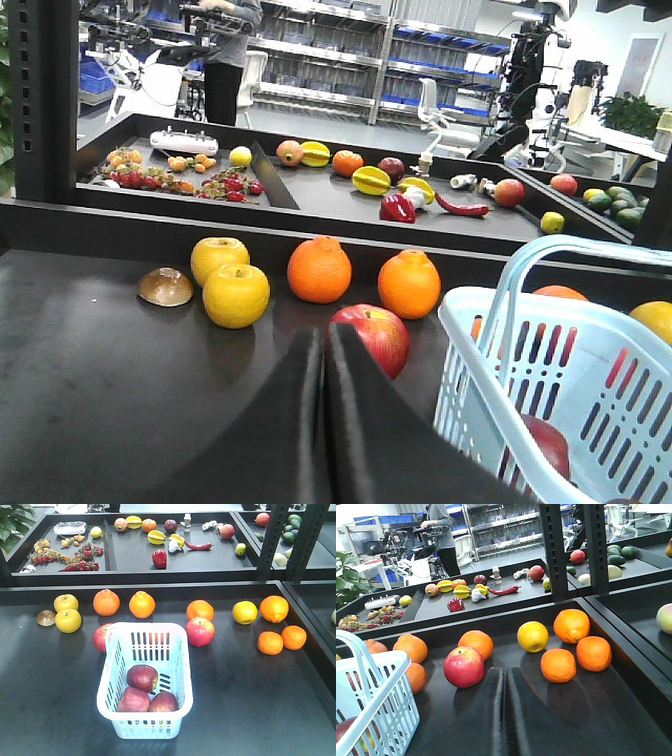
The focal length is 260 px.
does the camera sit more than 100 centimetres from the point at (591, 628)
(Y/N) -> N
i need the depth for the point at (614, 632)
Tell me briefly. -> Somewhere near 57 centimetres.
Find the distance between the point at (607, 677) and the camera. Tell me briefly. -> Its depth is about 54 centimetres.
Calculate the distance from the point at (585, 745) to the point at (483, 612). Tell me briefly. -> Around 86 centimetres.
